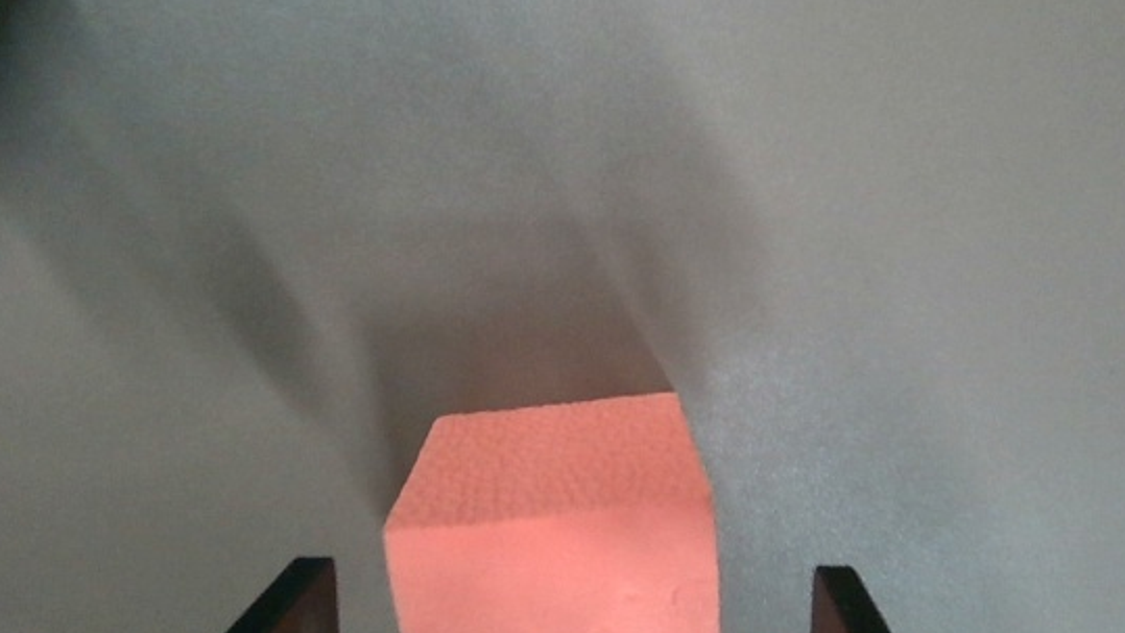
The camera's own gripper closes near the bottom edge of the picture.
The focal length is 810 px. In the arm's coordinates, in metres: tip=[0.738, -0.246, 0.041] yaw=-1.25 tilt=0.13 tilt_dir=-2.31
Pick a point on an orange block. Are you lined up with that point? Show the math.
Orange block: pixel (558, 606)
Where the gripper would land: (575, 607)
Offset right in the image: about -0.003 m
Offset up in the image: about 0.010 m
Image right, in the arm's axes = (cos(yaw), sin(yaw)) = (cos(-1.25), sin(-1.25)) = (0.315, -0.949)
Image up, in the arm's axes = (-sin(yaw), cos(yaw)) = (0.949, 0.315)
Move = offset right * image right + offset up * image up = -0.003 * (0.315, -0.949) + 0.010 * (0.949, 0.315) = (0.009, 0.006) m
Goal = tip + move = (0.738, -0.246) + (0.009, 0.006) = (0.747, -0.240) m
Distance to move = sqrt(0.009^2 + 0.006^2) = 0.011 m
Lined up (within 0.02 m)? 0.011 < 0.02, so yes
